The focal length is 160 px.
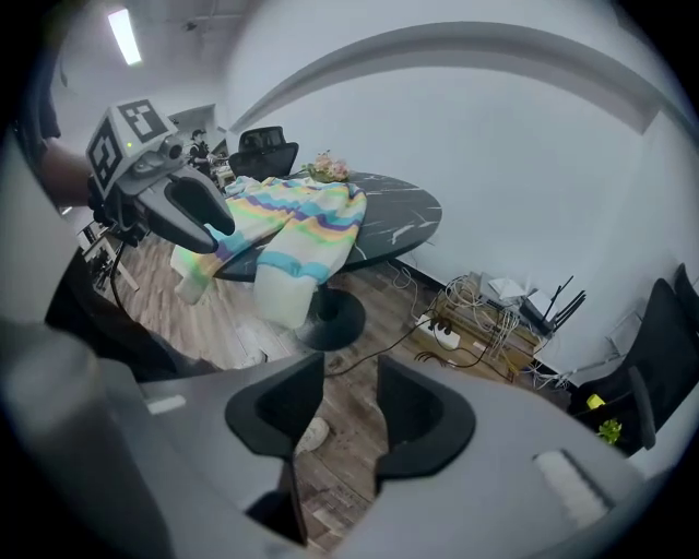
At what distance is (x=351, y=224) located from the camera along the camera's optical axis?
0.282 metres

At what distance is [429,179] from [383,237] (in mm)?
770

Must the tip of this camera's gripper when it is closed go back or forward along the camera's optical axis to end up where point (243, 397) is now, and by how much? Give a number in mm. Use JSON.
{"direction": "back", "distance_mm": 59}

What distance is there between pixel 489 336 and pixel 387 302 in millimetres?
619

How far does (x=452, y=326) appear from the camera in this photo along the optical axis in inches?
29.95

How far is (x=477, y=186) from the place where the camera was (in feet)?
2.064

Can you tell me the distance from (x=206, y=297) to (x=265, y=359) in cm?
80.3

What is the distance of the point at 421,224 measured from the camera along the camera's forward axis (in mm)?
320

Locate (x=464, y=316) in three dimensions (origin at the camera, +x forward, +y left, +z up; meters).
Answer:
(0.706, -0.540, -0.201)

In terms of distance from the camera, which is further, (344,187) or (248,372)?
(344,187)

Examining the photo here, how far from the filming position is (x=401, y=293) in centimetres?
111.6

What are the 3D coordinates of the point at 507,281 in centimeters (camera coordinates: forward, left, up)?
(64.4, -76.1, -3.1)

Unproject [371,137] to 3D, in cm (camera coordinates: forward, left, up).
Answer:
(85.4, -11.2, 86.7)

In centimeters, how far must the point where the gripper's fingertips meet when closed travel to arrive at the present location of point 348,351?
80.2

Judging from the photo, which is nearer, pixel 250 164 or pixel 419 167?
pixel 419 167

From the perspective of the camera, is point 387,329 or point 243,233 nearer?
point 243,233

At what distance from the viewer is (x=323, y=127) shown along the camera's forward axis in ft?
3.394

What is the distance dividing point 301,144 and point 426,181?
4.121 ft

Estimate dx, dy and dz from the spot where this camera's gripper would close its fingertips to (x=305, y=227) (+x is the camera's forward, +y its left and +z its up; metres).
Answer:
(0.143, 0.070, 0.128)

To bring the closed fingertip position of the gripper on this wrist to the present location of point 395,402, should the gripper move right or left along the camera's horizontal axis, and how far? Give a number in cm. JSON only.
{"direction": "right", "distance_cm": 3.2}

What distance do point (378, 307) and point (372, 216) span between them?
0.774 meters

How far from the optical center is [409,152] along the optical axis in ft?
2.521

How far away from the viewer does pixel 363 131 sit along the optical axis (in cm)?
86.8

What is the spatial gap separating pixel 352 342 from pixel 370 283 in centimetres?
47.0

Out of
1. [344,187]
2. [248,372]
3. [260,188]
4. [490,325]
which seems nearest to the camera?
[248,372]

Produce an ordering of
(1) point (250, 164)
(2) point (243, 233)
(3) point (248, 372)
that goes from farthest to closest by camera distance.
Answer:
1. (1) point (250, 164)
2. (2) point (243, 233)
3. (3) point (248, 372)

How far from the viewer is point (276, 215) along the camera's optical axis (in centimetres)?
31.9
